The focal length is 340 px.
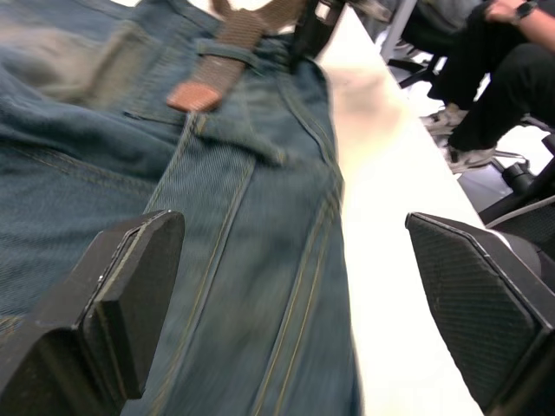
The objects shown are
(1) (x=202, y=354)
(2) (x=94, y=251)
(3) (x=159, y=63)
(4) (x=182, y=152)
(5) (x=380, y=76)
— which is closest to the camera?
(2) (x=94, y=251)

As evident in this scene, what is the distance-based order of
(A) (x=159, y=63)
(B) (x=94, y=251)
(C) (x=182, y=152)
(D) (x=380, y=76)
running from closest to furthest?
(B) (x=94, y=251)
(C) (x=182, y=152)
(A) (x=159, y=63)
(D) (x=380, y=76)

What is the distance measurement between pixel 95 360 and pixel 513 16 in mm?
1307

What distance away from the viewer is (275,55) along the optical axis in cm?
30.4

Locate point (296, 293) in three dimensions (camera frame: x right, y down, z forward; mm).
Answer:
(10, 45, 178)

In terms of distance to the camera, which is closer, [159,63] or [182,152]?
[182,152]

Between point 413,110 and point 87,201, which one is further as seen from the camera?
point 413,110

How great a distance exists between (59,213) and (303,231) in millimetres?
134

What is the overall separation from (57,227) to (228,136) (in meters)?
0.113

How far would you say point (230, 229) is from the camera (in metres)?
0.189

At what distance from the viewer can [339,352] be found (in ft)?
0.539

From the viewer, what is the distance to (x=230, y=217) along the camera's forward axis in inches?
7.60

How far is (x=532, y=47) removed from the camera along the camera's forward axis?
0.971 m

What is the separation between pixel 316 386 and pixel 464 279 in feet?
0.341

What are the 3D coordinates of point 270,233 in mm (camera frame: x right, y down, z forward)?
(-4, 15, 193)

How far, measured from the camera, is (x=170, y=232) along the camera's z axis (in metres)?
0.088

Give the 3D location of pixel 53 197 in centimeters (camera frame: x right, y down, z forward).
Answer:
(-12.2, -0.5, 18.5)

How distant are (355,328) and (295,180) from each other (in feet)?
0.313

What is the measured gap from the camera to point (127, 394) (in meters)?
0.068

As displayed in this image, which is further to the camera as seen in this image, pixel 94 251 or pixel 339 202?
pixel 339 202

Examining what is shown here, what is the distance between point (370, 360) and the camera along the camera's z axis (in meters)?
0.167

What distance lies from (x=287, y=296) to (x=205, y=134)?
11.6 cm

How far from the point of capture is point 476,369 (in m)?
0.070
